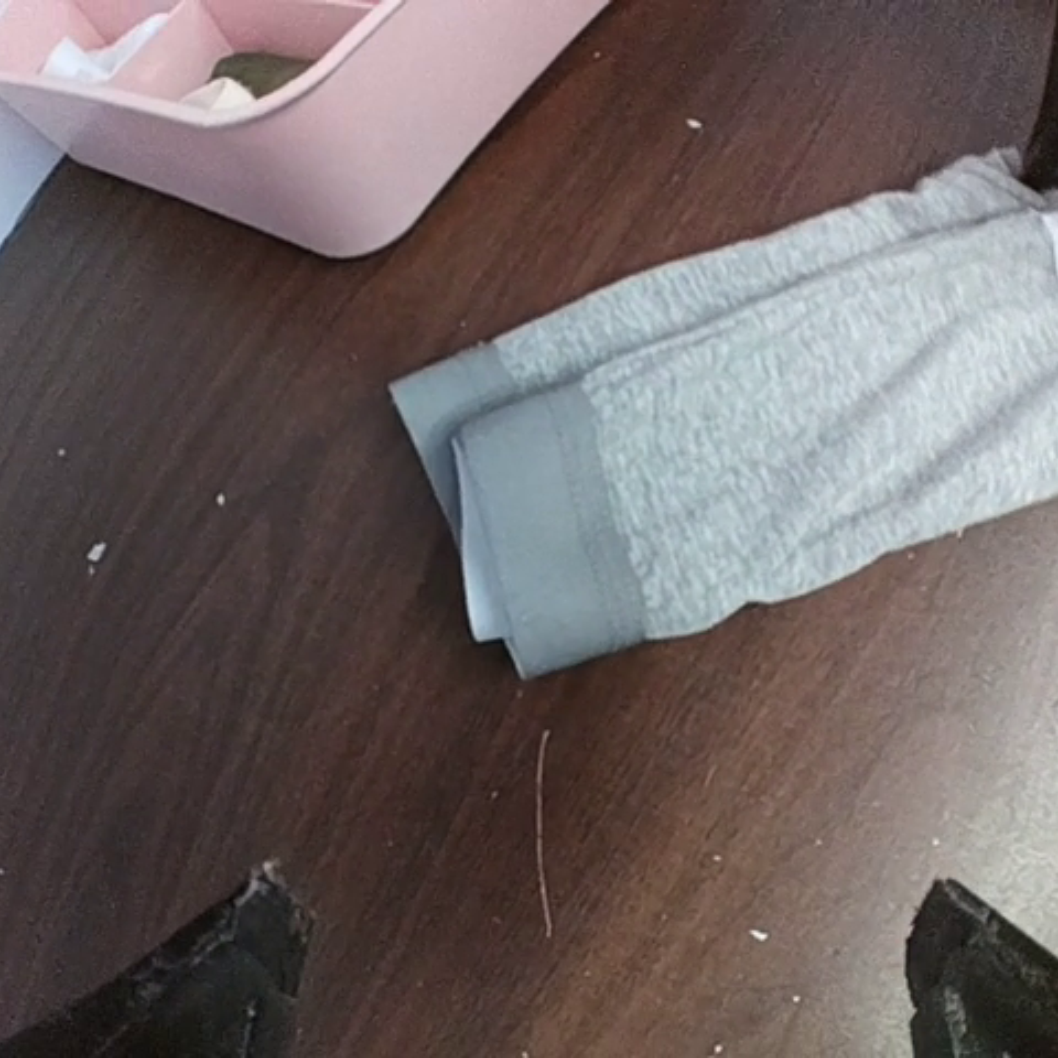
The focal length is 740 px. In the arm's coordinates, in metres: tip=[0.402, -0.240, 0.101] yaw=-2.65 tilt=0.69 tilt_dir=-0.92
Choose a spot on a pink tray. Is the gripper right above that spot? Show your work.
Pink tray: pixel (336, 164)
Spot straight below the gripper: (646, 848)
Offset right in the image: about -0.077 m
Offset up in the image: about 0.174 m
Image right, in the arm's axes = (cos(yaw), sin(yaw)) = (cos(-2.65), sin(-2.65)) = (-0.882, -0.472)
Image up, in the arm's axes = (-sin(yaw), cos(yaw)) = (0.472, -0.882)
Move = offset right * image right + offset up * image up = -0.077 * (-0.882, -0.472) + 0.174 * (0.472, -0.882) = (0.150, -0.117) m
New position = tip + move = (0.402, -0.240) + (0.150, -0.117) = (0.552, -0.357) m
Distance to move = sqrt(0.150^2 + (-0.117)^2) = 0.190 m
Lined up (within 0.02 m)? 0.190 >= 0.02, so no
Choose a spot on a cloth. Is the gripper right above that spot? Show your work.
Cloth: pixel (772, 413)
Spot straight below the gripper: (646, 848)
Offset right in the image: about 0.035 m
Offset up in the image: about 0.110 m
Image right, in the arm's axes = (cos(yaw), sin(yaw)) = (cos(-2.65), sin(-2.65)) = (-0.882, -0.472)
Image up, in the arm's axes = (-sin(yaw), cos(yaw)) = (0.472, -0.882)
Move = offset right * image right + offset up * image up = 0.035 * (-0.882, -0.472) + 0.110 * (0.472, -0.882) = (0.021, -0.114) m
New position = tip + move = (0.402, -0.240) + (0.021, -0.114) = (0.423, -0.354) m
Distance to move = sqrt(0.021^2 + (-0.114)^2) = 0.116 m
Lined up (within 0.02 m)? 0.116 >= 0.02, so no
